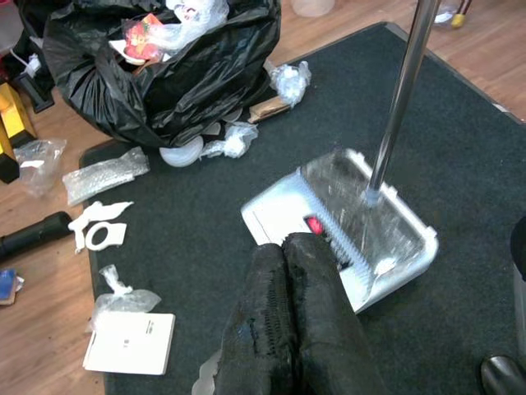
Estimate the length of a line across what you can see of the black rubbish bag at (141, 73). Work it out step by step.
True size ≈ 45.1 cm
Edge pixels: (52, 73), (265, 73)
Size in the image = 265 - 52 = 213 px
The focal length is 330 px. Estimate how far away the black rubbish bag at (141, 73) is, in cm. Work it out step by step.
Depth = focal length · true size / size in the image = 330 · 45.1 / 213 = 69.9 cm
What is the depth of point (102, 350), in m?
0.570
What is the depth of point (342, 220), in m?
0.556
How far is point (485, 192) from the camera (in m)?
0.632
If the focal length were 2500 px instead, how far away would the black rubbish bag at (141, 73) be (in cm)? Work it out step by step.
Depth = focal length · true size / size in the image = 2500 · 45.1 / 213 = 529.3 cm
